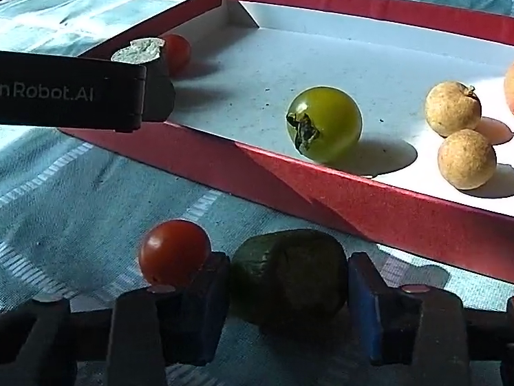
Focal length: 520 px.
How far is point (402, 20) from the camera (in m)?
0.342
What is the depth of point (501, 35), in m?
0.311
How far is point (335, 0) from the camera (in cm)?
36.3
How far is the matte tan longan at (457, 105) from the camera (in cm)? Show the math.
Real span: about 2.9 cm
Opposite edges: (424, 115), (479, 99)
Span in pixels = sqrt((479 - 424)^2 + (115 - 99)^2) = 57 px
Distance from the camera = focal length * real span / span in pixels = 520 * 2.9 / 57 = 26.5 cm
